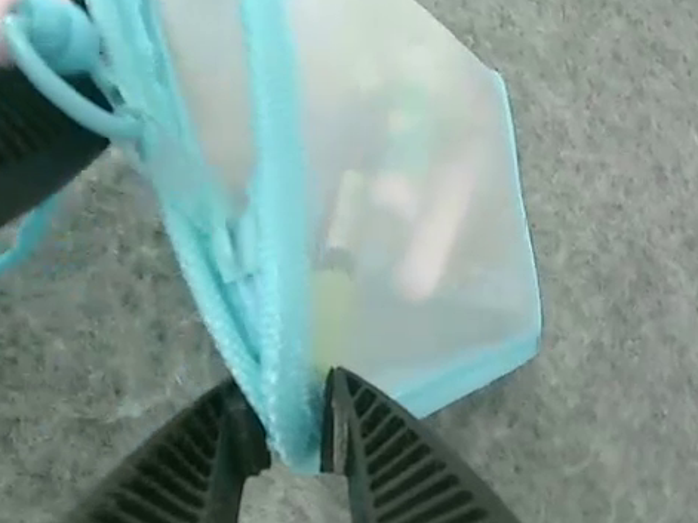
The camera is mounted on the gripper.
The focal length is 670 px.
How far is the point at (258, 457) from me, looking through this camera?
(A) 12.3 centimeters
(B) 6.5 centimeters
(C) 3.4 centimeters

(A)

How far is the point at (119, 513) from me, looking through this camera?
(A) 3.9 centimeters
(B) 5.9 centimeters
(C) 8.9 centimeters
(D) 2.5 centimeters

(C)

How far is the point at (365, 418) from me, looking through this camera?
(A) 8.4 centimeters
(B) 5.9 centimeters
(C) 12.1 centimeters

(C)

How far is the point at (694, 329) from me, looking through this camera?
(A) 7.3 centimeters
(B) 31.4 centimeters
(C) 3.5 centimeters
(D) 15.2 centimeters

(B)

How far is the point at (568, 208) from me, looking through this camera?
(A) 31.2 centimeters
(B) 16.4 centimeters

(A)

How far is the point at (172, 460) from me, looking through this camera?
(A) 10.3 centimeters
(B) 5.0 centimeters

(A)

